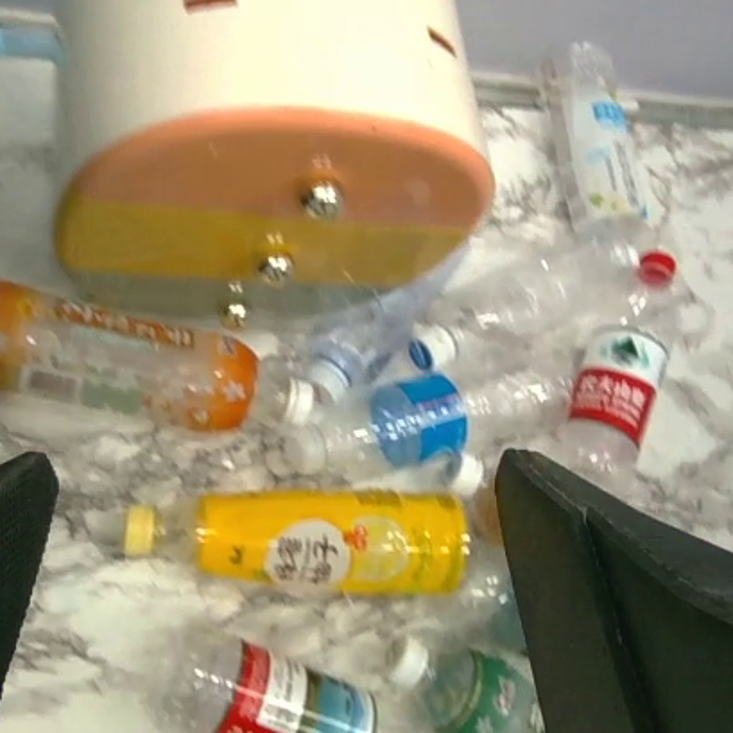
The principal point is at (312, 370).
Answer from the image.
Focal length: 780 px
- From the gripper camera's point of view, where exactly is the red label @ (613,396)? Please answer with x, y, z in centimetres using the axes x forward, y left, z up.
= [58.9, -23.0, -2.0]
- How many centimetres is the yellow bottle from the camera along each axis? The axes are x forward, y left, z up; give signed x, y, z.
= [47.2, 0.3, -10.3]
